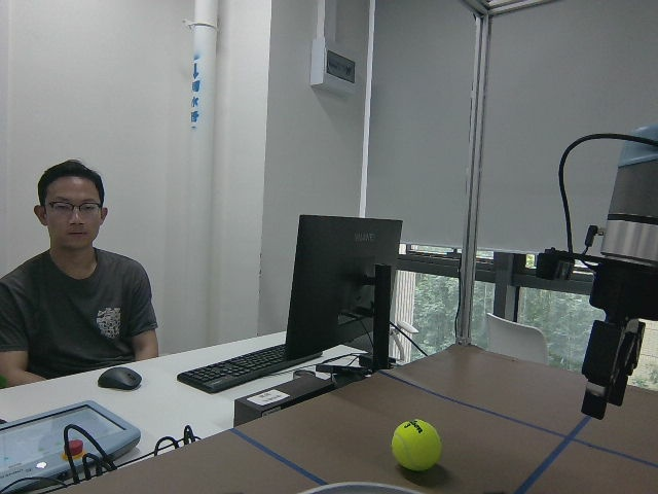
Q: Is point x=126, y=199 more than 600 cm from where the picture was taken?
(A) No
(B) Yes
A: A
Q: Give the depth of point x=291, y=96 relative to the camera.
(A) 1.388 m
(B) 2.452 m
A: B
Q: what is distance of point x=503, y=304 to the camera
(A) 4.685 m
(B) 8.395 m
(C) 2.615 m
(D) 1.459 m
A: C
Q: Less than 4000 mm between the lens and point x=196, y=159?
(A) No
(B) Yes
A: B
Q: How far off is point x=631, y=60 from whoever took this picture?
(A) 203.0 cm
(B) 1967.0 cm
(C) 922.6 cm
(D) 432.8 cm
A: A
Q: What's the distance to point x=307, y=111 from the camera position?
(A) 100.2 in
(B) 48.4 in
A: A
